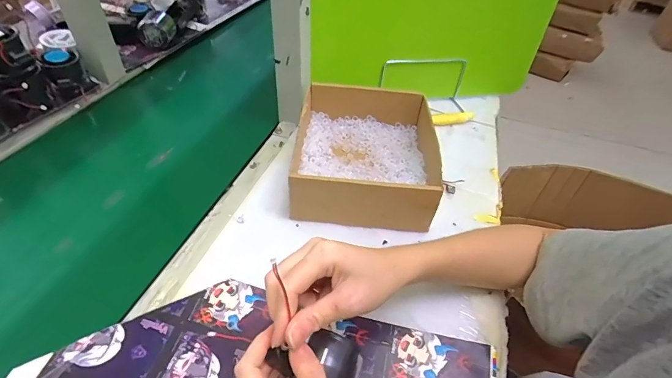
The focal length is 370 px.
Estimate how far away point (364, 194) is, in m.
0.452
